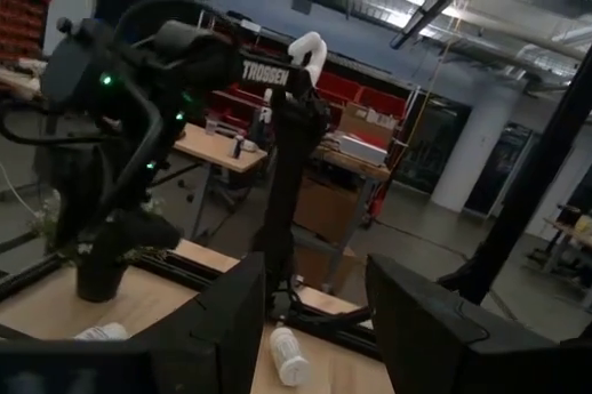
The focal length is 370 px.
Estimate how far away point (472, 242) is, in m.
5.34
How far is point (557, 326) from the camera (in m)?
3.70
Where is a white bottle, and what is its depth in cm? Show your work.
Position in the image: (292, 364)
Edge pixels: (274, 331), (301, 384)
Apparent size = sqrt((301 - 274)^2 + (384 - 331)^2) = 59 px
Real size: about 10.0 cm
Depth = focal length * real size / apparent size = 370 * 10.0 / 59 = 62.7 cm
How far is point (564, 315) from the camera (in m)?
4.05
